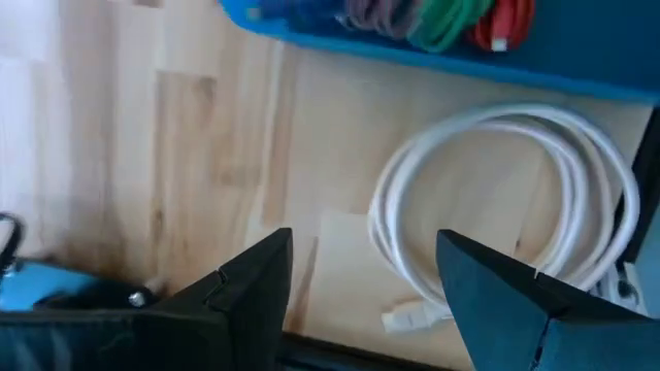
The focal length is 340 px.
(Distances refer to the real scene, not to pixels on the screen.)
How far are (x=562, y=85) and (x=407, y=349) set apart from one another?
0.718ft

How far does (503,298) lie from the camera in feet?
0.224

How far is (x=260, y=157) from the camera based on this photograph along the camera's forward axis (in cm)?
24.6

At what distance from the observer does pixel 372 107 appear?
0.754ft

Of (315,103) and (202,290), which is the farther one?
(315,103)

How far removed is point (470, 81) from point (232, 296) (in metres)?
0.211

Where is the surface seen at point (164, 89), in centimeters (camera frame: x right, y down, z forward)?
(-12.2, -7.2, 24.1)

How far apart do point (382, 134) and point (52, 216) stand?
27.6cm

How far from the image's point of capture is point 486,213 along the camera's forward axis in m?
0.236

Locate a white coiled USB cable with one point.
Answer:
[504,116]

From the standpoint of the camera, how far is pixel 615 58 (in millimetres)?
205

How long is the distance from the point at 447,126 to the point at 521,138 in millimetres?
57

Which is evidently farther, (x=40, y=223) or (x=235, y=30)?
(x=40, y=223)

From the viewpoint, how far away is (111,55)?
0.787 ft

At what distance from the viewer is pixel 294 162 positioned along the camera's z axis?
0.802 feet

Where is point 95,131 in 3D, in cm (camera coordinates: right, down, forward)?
(-18.2, -4.4, 25.4)

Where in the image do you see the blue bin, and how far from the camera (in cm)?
(433, 60), 20.8 cm

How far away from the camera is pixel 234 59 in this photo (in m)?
0.232

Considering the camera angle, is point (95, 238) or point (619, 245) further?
point (95, 238)
